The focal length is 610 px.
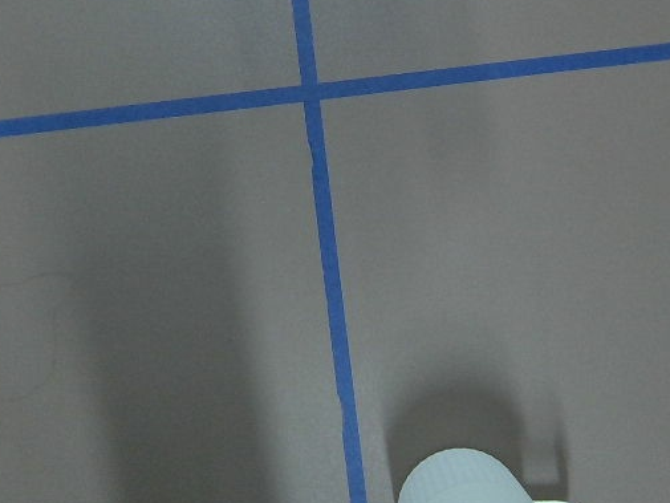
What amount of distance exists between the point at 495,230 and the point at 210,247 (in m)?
0.172

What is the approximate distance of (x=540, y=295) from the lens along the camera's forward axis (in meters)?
0.368

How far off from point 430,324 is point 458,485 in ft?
0.304

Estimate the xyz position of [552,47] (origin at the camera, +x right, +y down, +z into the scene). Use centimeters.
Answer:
(13.1, -12.3, 36.1)

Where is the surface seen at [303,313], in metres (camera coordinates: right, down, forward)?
(-0.019, 0.037, 0.372)

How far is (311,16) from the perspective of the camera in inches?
14.36

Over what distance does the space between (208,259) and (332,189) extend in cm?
8.5

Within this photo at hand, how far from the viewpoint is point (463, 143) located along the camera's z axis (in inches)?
14.39

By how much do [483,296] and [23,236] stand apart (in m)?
0.278

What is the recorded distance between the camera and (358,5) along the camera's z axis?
1.193 ft

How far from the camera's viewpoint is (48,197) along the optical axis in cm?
37.3

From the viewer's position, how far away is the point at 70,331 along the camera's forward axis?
37.6cm

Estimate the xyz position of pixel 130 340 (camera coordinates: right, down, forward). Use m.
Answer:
(-0.122, 0.053, 0.376)

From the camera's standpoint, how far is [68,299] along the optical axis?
376 millimetres

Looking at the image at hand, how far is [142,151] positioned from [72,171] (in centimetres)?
4.3

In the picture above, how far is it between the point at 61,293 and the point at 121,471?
4.43 inches

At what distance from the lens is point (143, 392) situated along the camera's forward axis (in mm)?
377

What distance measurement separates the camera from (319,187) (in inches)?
14.53
